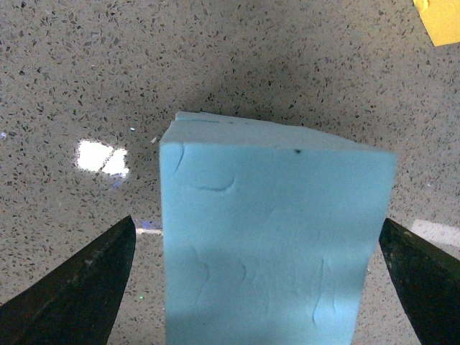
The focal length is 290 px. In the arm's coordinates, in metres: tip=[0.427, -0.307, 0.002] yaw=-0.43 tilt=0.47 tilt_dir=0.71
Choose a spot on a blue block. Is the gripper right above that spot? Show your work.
Blue block: at (275, 208)
Spot straight below the gripper: (258, 228)
Offset right in the picture: about -0.005 m (measured in the arm's xy plane; from this camera angle, the point appears right of the landing spot)
Offset up in the picture: about 0.013 m
Picture right, in the arm's axes = (cos(yaw), sin(yaw)) = (cos(-0.43), sin(-0.43)) = (0.909, -0.417)
Picture up, in the arm's axes = (-sin(yaw), cos(yaw)) = (0.417, 0.909)
Move = offset right * picture right + offset up * picture up = -0.005 * (0.909, -0.417) + 0.013 * (0.417, 0.909) = (0.001, 0.014) m
New position = tip + move = (0.427, -0.307) + (0.001, 0.014) = (0.428, -0.293) m
Distance to move = sqrt(0.001^2 + 0.014^2) = 0.014 m
Lined up (within 0.02 m)? 0.014 < 0.02, so yes
